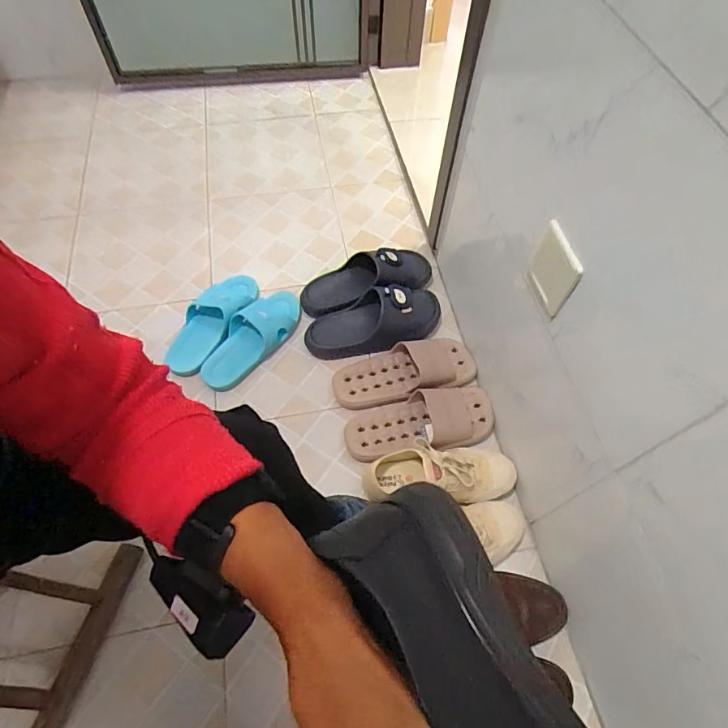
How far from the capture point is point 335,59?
4.868ft

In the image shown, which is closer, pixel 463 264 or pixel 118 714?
pixel 118 714

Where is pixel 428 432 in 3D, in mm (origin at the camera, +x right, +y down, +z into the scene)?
(115, 122, 814)

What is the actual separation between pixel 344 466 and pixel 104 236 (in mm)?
827

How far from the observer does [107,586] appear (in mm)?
697

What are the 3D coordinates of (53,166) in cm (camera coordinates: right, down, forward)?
(-91.1, -57.7, 136.8)

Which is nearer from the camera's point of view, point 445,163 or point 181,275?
point 445,163

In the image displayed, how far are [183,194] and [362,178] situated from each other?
1.567ft

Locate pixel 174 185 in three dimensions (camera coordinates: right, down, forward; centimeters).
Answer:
(-51.5, -48.4, 126.3)

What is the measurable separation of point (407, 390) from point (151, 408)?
0.61 m

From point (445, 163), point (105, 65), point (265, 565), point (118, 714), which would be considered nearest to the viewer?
point (265, 565)

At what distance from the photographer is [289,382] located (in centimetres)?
91.7

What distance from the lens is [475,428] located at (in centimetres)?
83.0

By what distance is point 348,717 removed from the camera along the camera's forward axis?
0.20m

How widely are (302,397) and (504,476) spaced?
39.6 centimetres

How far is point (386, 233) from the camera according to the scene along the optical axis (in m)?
1.14

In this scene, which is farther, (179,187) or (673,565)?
(179,187)

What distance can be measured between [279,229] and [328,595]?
1.06 meters

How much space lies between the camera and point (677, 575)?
0.47 m

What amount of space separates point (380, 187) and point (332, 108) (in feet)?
1.34

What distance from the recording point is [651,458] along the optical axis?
1.478 ft

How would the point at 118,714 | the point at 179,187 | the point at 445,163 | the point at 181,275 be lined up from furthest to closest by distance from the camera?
1. the point at 179,187
2. the point at 181,275
3. the point at 445,163
4. the point at 118,714

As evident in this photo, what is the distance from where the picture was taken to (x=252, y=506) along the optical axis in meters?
0.28
